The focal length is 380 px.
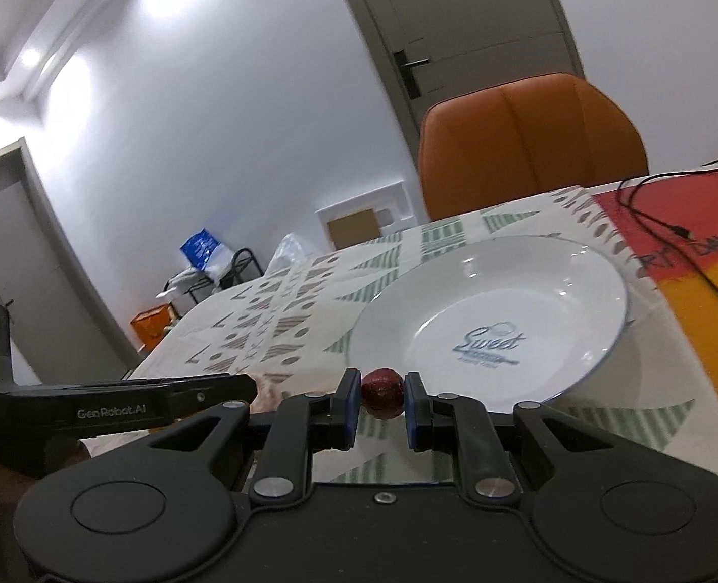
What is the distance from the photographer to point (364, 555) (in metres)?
0.04

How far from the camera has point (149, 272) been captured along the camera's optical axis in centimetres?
230.1

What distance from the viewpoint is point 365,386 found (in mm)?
131

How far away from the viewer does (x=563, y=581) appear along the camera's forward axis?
0.03 m

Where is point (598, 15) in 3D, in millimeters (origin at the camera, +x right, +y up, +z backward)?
(816, 976, -847)

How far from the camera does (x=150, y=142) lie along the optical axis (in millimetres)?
1825

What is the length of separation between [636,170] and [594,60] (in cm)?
94.0

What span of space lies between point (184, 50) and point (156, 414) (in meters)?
2.07

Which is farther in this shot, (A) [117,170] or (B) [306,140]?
(A) [117,170]

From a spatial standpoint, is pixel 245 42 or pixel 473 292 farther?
pixel 245 42

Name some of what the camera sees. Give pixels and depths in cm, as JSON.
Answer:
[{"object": "red fruit", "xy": [383, 392], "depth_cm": 12.9}]

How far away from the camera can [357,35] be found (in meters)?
1.38

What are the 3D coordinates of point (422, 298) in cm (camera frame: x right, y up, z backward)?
(5.6, -0.6, -32.9)

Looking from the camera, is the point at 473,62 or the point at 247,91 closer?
the point at 473,62

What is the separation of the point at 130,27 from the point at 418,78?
1703 mm

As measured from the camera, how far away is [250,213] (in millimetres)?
1939

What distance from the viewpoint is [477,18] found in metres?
1.23

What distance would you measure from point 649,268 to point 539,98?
54.3 cm
